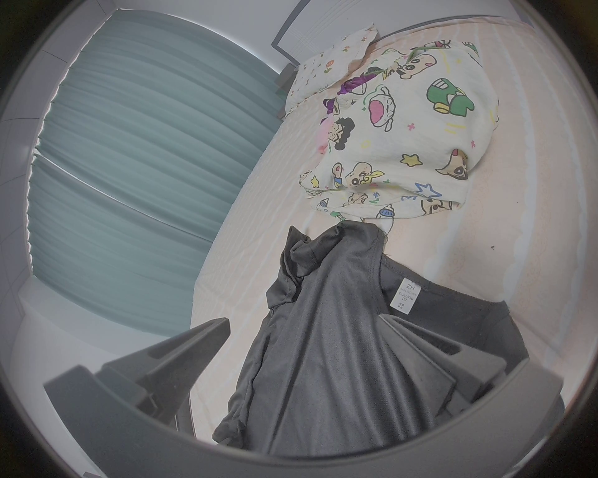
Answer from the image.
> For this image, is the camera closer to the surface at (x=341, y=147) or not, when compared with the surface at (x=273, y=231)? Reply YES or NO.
YES
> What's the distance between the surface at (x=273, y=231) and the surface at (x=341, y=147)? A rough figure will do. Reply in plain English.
roughly 27 cm
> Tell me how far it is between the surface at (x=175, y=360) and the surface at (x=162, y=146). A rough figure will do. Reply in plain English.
~161 cm
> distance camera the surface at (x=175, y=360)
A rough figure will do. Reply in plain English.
Roughly 4 cm.
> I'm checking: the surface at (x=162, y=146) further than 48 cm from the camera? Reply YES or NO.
YES
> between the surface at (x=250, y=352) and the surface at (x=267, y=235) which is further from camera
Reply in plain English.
The surface at (x=267, y=235), it's more distant.
